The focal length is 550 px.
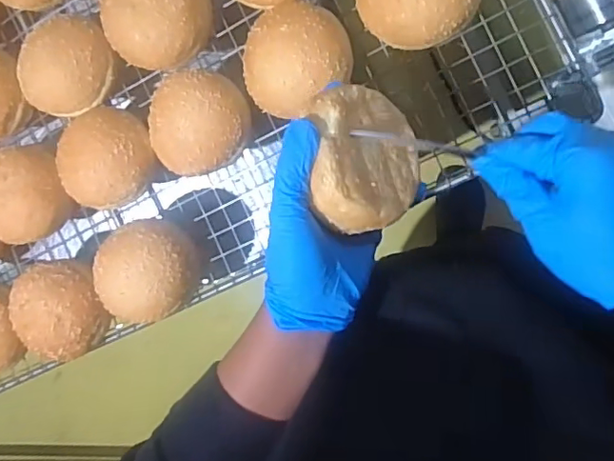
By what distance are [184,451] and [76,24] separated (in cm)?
38.0

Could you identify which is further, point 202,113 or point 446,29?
point 202,113

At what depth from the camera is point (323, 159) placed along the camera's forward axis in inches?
12.94

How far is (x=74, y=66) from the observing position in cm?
49.4

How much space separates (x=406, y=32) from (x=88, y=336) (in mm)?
404

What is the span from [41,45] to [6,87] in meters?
0.065

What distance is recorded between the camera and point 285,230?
1.116 ft

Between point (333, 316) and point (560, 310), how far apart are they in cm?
15.4

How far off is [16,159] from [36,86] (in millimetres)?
75

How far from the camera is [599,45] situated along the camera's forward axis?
0.406 m

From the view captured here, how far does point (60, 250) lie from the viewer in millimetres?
640

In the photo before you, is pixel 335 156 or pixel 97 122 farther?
pixel 97 122

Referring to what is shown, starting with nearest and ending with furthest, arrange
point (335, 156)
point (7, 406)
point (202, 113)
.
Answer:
point (335, 156) < point (202, 113) < point (7, 406)

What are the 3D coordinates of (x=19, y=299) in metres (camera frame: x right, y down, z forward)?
(-0.270, 0.062, 0.540)

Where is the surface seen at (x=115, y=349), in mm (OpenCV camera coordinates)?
(-539, 327, 1627)

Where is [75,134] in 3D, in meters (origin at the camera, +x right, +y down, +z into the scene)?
(-0.212, -0.090, 0.508)

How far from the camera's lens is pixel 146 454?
39.8 cm

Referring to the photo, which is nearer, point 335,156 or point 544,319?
point 335,156

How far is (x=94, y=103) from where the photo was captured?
51.9cm

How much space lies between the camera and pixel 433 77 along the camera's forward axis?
1.483 ft

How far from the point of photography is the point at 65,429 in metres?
1.639

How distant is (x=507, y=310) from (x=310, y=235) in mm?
155

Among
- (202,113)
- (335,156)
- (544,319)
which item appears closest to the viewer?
(335,156)
